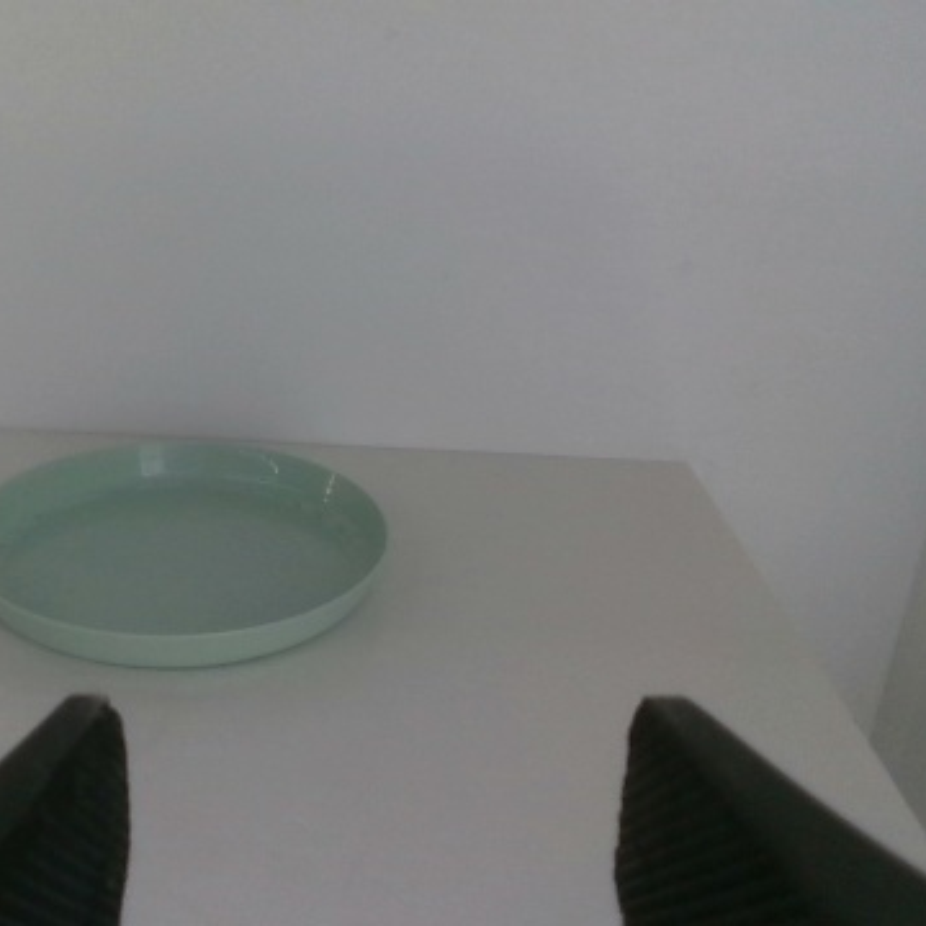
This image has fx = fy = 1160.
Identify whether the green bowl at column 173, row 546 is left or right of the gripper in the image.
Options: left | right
left
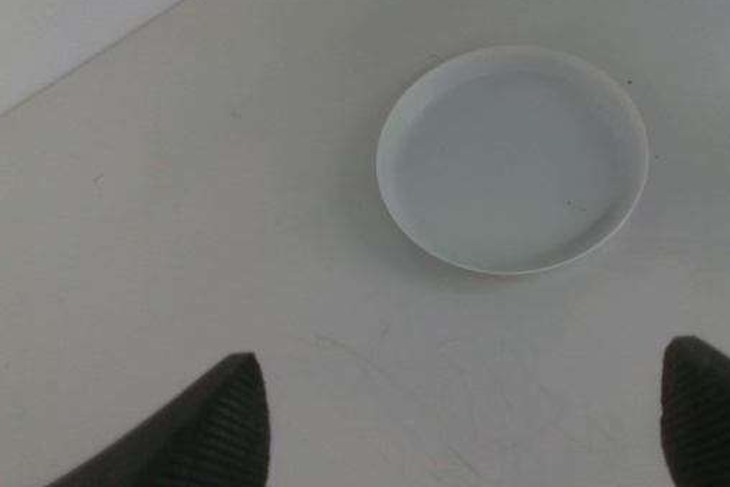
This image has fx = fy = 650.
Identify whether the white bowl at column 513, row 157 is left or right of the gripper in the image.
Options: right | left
right
